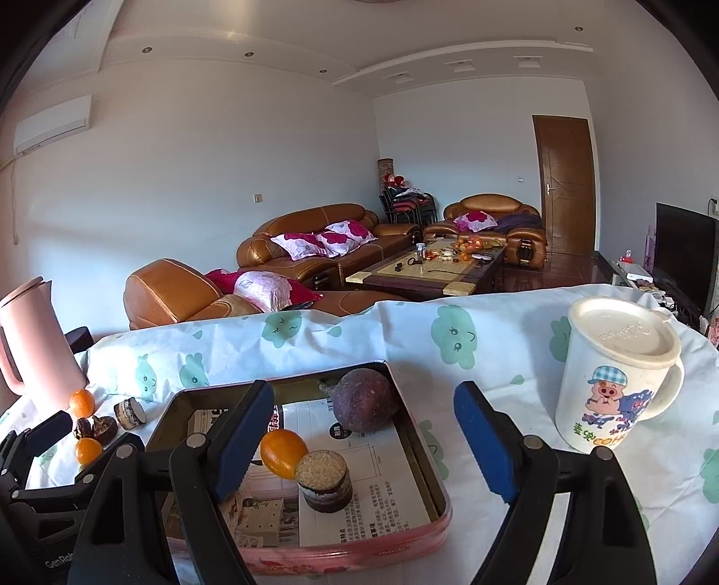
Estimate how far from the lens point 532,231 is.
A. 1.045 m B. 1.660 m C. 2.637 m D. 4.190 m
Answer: C.
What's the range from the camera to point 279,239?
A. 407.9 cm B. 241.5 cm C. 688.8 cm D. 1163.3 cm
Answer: B.
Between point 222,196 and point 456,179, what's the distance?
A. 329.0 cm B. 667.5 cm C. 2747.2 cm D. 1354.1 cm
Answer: A.
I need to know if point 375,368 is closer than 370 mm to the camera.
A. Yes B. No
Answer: A.
